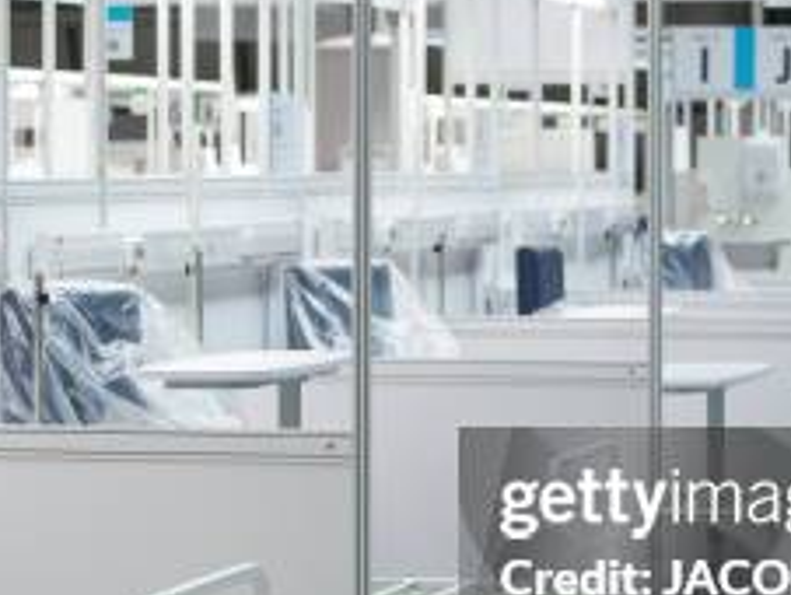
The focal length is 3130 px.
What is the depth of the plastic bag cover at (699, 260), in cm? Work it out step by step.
Edges: (661, 269), (735, 270)
Physical span ≈ 32.7 cm
Span in the image = sqrt((735 - 661)^2 + (270 - 269)^2) = 74 px
Depth = focal length * physical span / span in the image = 3130 * 32.7 / 74 = 1383.1 cm
